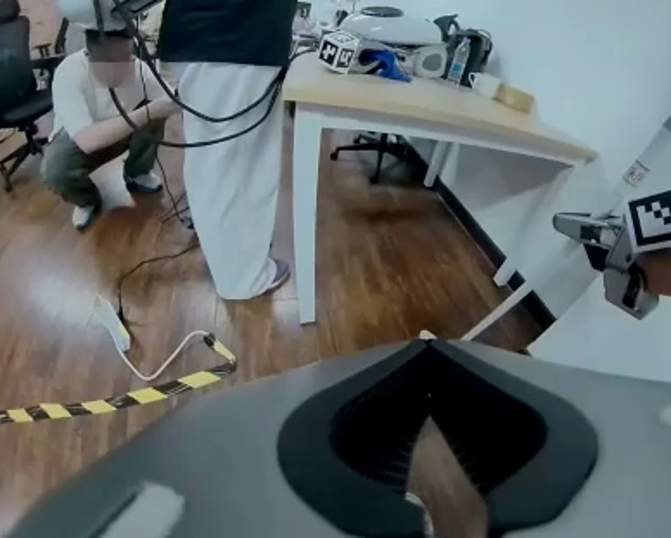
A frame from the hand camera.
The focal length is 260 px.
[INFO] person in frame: yes
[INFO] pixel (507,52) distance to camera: 0.806 m
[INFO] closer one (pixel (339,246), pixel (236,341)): pixel (236,341)
